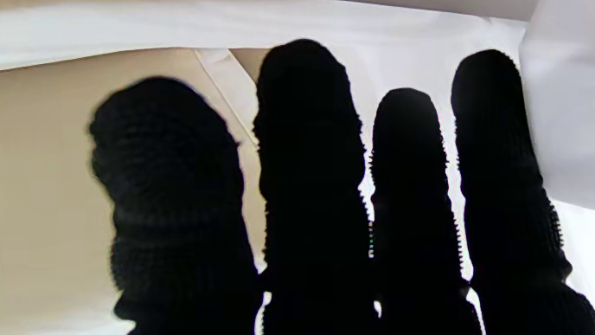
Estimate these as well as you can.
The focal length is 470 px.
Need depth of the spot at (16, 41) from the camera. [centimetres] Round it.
approx. 41 cm
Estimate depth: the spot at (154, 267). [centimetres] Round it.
approx. 9 cm
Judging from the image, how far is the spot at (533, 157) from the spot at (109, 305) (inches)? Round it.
approx. 13 in
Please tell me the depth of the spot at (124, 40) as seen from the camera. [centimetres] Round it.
approx. 43 cm
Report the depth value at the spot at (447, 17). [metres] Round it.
approx. 0.61 m
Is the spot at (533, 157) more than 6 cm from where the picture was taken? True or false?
true
